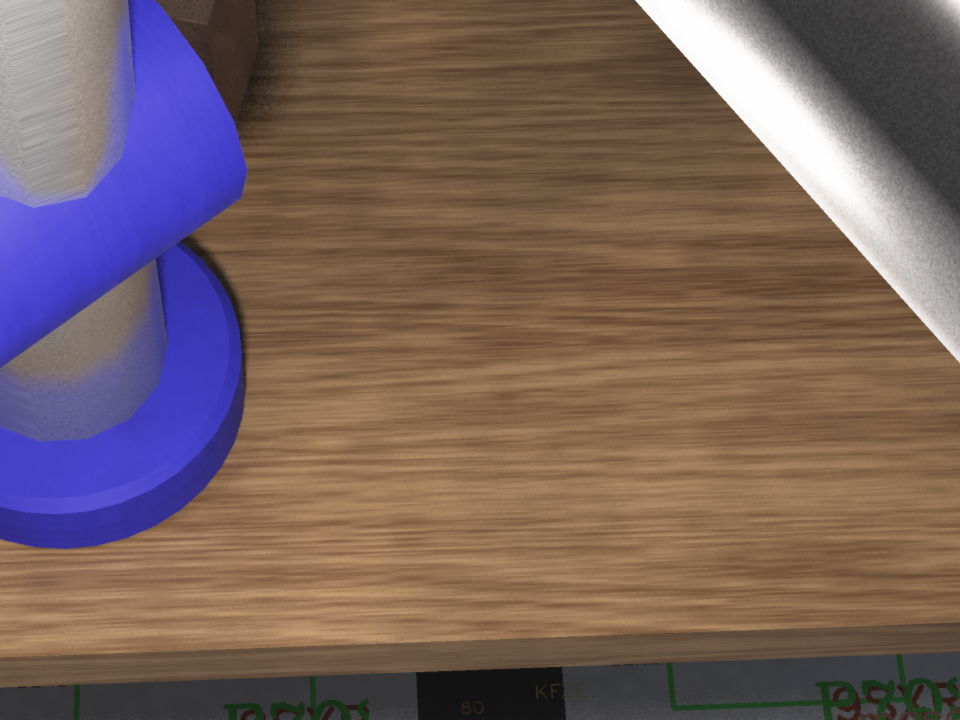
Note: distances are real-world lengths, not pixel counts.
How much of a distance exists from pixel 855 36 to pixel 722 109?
70.7 cm

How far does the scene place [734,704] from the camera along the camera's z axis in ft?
5.156

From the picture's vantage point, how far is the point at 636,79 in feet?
3.396

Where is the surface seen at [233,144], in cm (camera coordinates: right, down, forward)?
(-7.7, -6.8, 81.3)

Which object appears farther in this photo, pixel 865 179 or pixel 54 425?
pixel 54 425

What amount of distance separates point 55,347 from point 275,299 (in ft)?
0.468

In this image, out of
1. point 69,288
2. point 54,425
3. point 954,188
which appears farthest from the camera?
point 54,425

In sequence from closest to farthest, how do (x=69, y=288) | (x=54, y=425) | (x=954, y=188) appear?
(x=954, y=188) < (x=69, y=288) < (x=54, y=425)

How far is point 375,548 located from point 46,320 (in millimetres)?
176

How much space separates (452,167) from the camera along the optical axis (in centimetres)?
101.1

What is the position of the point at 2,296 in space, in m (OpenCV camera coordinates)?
(-0.143, -0.019, 0.779)

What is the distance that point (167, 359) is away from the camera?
92.3cm

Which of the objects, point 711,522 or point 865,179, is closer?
point 865,179

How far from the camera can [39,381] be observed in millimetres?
869

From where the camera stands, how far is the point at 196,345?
926 millimetres

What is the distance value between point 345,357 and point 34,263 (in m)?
0.205

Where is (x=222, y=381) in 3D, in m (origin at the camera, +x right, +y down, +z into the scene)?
(-0.091, 0.008, 0.919)

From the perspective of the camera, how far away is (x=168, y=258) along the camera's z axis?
944 millimetres

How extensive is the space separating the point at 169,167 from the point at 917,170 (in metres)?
0.496

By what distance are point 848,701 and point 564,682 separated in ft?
0.567

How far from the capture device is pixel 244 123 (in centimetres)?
101.8

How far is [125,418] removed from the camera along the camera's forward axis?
908 mm
